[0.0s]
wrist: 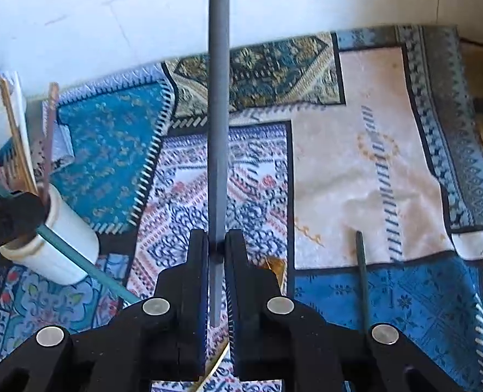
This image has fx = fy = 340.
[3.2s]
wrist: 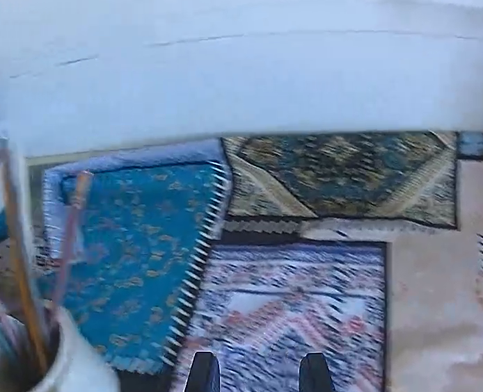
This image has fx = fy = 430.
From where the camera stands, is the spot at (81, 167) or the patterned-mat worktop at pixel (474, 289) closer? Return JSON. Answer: {"answer": "patterned-mat worktop at pixel (474, 289)"}
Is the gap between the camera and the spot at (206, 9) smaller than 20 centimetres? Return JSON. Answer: {"answer": false}
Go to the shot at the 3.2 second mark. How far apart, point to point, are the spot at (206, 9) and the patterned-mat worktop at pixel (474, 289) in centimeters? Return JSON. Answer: {"answer_cm": 35.0}
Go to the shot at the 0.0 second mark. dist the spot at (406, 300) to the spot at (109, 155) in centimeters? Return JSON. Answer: {"answer_cm": 41.8}
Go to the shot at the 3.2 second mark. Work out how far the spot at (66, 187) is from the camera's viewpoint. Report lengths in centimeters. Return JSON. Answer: {"answer_cm": 53.3}
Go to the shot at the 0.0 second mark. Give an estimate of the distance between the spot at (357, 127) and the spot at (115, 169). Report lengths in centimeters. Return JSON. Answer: {"answer_cm": 32.4}
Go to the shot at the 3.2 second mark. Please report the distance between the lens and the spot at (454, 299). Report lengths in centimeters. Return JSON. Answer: {"answer_cm": 33.7}
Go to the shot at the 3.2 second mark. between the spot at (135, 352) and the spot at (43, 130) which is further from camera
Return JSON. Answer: {"answer": "spot at (43, 130)"}
